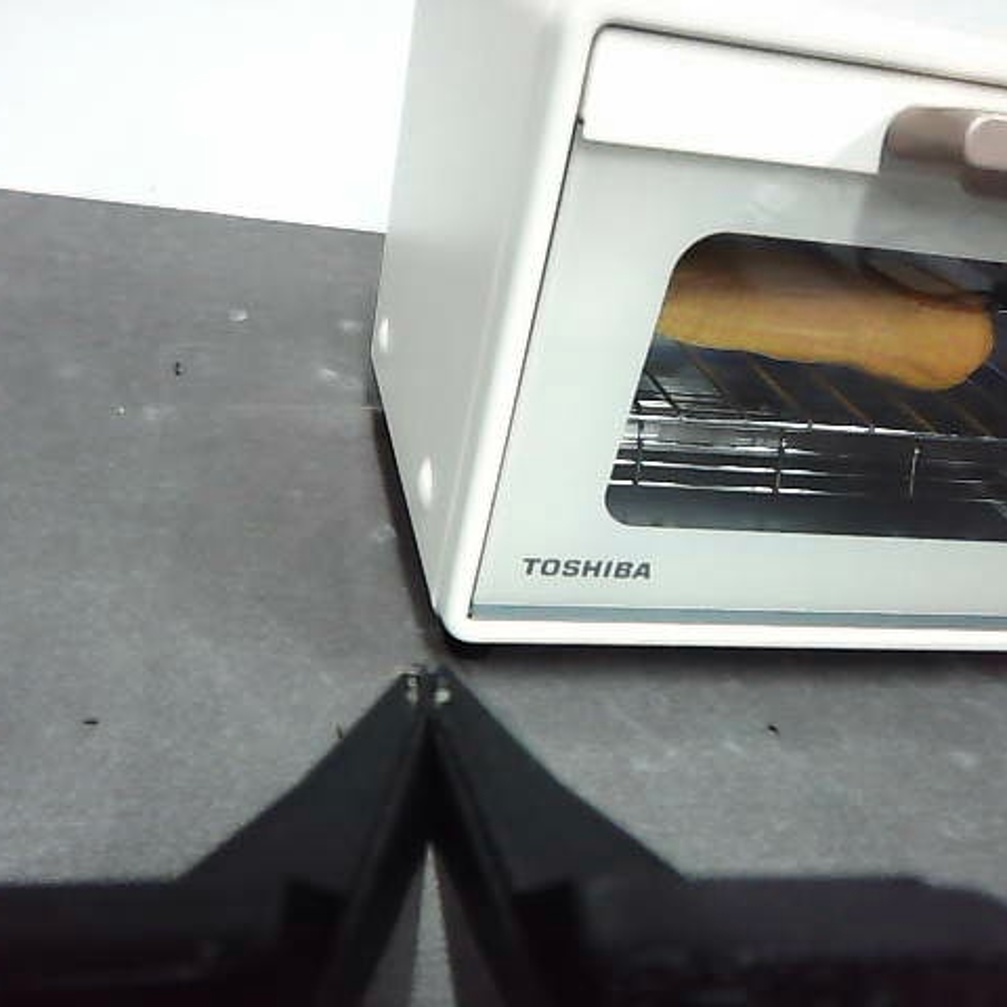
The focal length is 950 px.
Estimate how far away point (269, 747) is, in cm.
28.1
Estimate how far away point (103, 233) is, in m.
0.644
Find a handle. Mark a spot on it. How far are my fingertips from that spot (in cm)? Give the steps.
Where the fingertips would meet: pixel (434, 733), depth ≈ 12.3 cm
Handle: pixel (1001, 156), depth ≈ 20.3 cm
Ahead = object depth - fingertip depth = 20.3 - 12.3 = 8.0 cm
Right of the fingertips ≈ 12.1 cm
Down from the fingertips ≈ -10.4 cm
Total distance = √(ahead² + right² + down²) = √(8.0² + 12.1² + (-10.4)²) = 17.8 cm
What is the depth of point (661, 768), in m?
0.296
